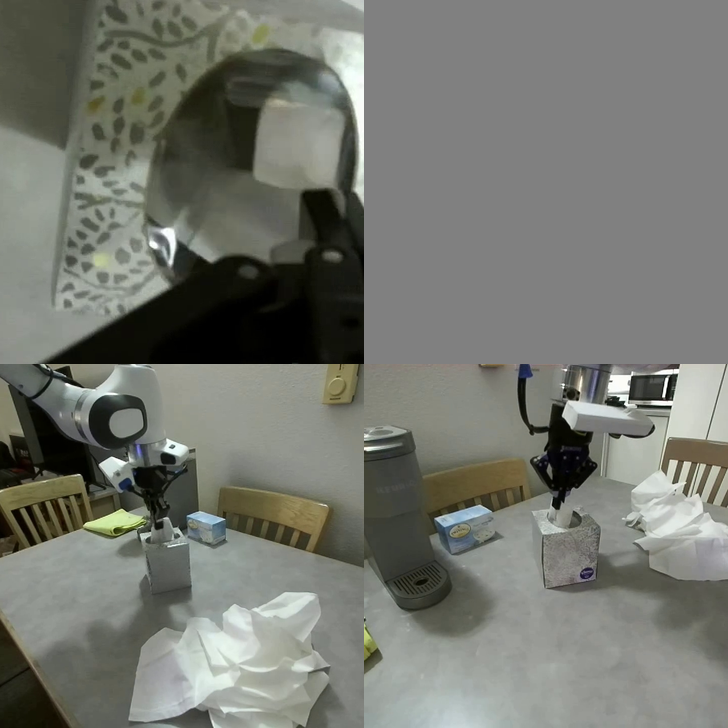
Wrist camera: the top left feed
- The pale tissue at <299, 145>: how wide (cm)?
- Around 2.5 cm.
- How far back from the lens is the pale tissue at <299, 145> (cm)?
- Around 16.9 cm.
